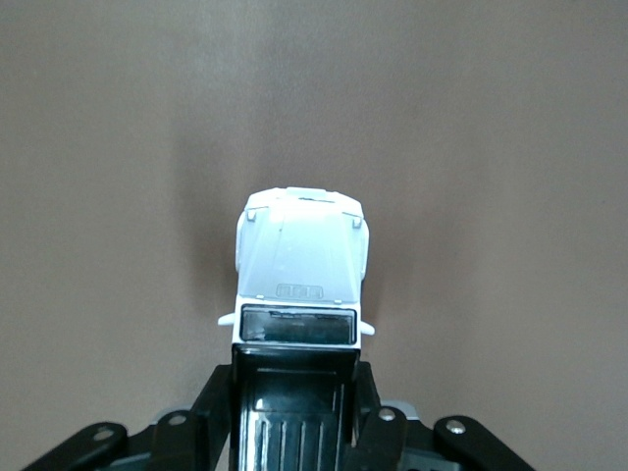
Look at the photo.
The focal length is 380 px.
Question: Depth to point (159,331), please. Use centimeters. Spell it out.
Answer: seventeen centimetres

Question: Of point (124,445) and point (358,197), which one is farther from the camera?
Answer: point (358,197)

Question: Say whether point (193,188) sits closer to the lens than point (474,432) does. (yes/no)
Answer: no

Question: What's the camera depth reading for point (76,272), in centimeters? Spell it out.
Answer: seventeen centimetres

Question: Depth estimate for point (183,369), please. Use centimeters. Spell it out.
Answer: eighteen centimetres

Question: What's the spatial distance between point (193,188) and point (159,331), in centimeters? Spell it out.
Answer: seven centimetres

